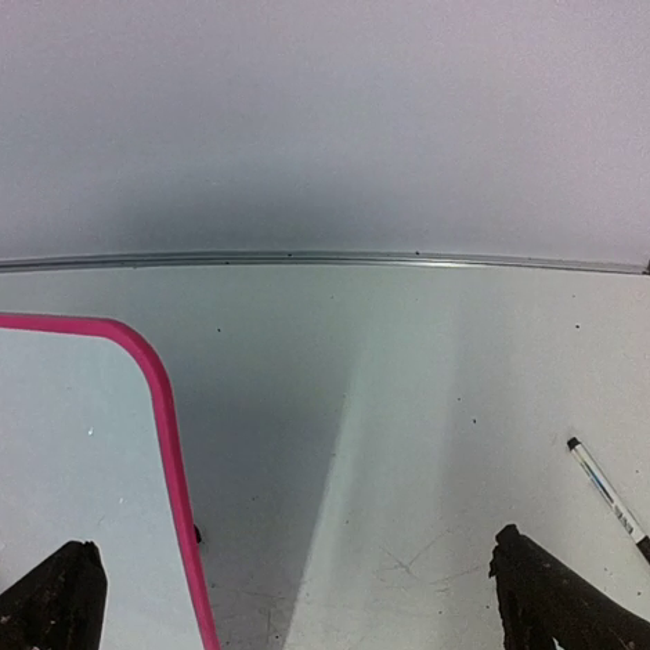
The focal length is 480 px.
For a straight-on approach to the marker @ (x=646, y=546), what lateral and vertical repositioning does the gripper need first?
A: left: 26 centimetres / up: 17 centimetres B: left: 26 centimetres / down: 17 centimetres C: right: 26 centimetres / up: 17 centimetres D: right: 26 centimetres / down: 17 centimetres
-> D
Work out how far left or right the whiteboard @ (x=379, y=415) is from the claw.
A: left: 7 centimetres B: right: 7 centimetres
-> B
If we only count the gripper's forward direction, how far is the marker from the fingertips?
A: 10 centimetres B: 46 centimetres C: 21 centimetres D: 99 centimetres
-> A
How far away along the pointing direction is the whiteboard @ (x=379, y=415) from the gripper fingertips?
A: 6 centimetres B: 26 centimetres C: 12 centimetres
-> B
